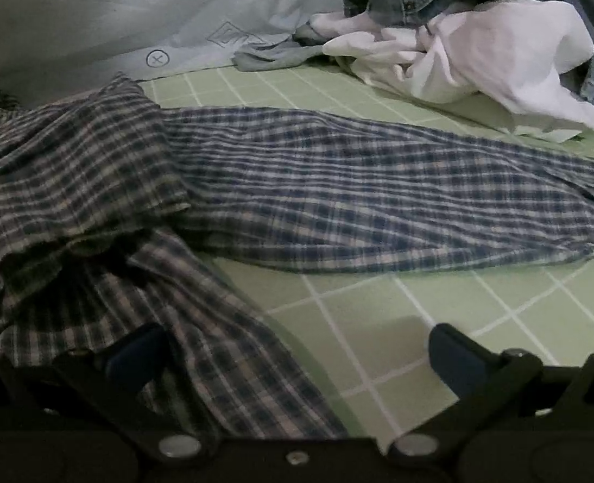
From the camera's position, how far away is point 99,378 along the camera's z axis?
7.4cm

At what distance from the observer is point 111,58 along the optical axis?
40.9 cm

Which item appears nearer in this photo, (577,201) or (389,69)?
(577,201)

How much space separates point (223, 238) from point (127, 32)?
355 mm

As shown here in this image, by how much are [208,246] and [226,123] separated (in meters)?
0.13

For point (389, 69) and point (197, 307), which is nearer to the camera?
point (197, 307)

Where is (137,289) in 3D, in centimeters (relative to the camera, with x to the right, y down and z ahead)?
(-6.1, 1.9, 14.6)

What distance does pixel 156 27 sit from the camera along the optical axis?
404 mm

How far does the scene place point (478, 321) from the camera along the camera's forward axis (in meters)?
0.16

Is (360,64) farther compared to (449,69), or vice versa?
(360,64)

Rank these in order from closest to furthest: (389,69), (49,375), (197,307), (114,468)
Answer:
(114,468)
(49,375)
(197,307)
(389,69)

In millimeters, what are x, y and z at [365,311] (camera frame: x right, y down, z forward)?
(28, 29, 164)

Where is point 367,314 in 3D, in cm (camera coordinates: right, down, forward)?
(2.9, 3.0, 16.2)

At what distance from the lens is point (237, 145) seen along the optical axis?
256 millimetres

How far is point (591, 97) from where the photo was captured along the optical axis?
282 millimetres

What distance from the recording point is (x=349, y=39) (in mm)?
370

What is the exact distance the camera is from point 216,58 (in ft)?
1.41

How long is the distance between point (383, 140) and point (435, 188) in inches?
1.84

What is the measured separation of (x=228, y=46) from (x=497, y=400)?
47.4 centimetres

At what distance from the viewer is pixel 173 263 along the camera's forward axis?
143mm

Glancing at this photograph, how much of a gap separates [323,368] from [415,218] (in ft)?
0.31

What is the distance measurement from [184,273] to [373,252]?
0.09m

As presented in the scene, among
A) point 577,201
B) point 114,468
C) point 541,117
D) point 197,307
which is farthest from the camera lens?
point 541,117
